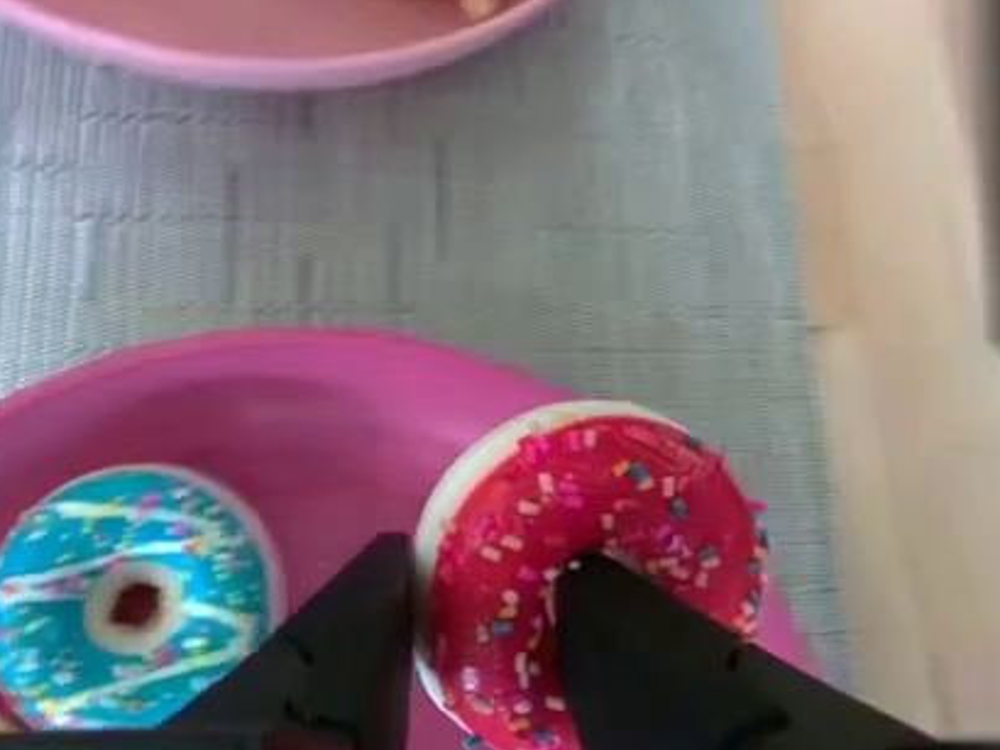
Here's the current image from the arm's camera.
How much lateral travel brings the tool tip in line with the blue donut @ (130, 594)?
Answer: left 2.4 inches
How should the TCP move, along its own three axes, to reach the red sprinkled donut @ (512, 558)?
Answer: right 0.0 inches, then up 0.4 inches, then back 0.6 inches
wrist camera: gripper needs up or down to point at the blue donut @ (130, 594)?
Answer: down
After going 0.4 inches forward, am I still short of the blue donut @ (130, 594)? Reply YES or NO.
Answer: YES
